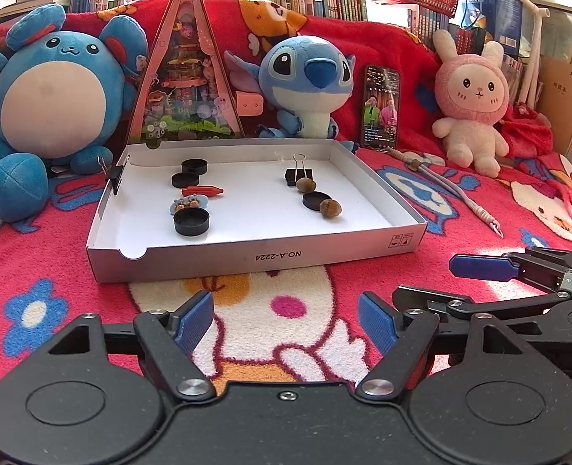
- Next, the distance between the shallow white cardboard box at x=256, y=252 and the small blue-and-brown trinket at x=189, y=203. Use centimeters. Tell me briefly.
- It's about 10.4 cm.
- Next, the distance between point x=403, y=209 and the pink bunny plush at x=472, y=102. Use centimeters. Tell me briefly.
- It's about 37.5 cm.
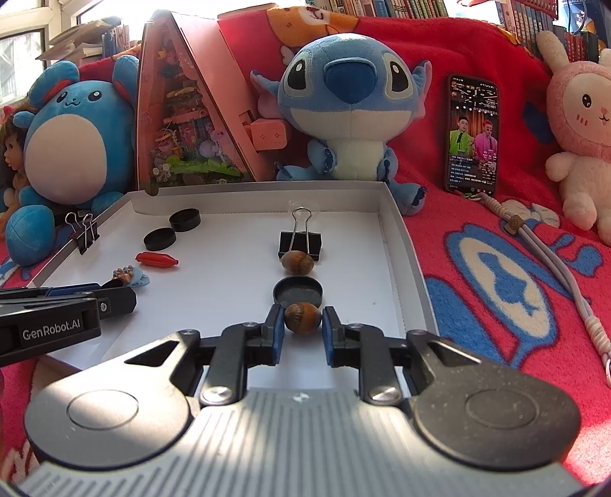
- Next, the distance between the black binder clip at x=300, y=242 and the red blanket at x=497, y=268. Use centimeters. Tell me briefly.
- It's about 17.0 cm.
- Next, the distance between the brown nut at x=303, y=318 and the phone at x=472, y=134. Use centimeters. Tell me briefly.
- It's about 32.4 cm.
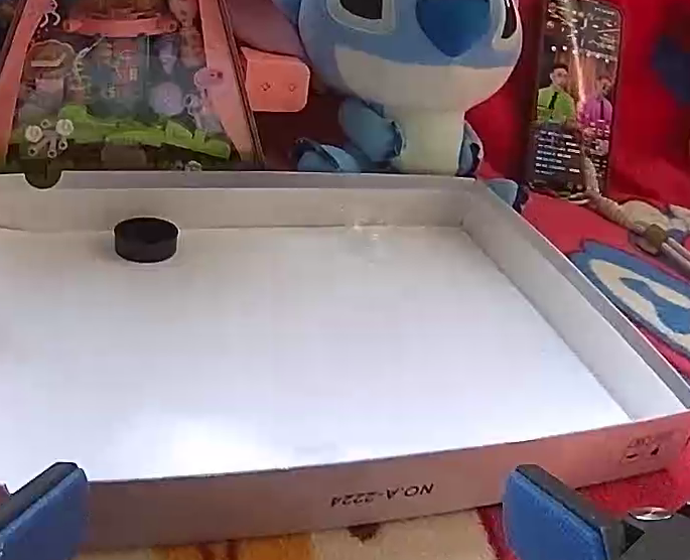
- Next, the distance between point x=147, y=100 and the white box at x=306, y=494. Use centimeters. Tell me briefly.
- It's about 26.2 cm.
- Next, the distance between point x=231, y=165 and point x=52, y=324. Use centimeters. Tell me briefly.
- It's about 15.9 cm.
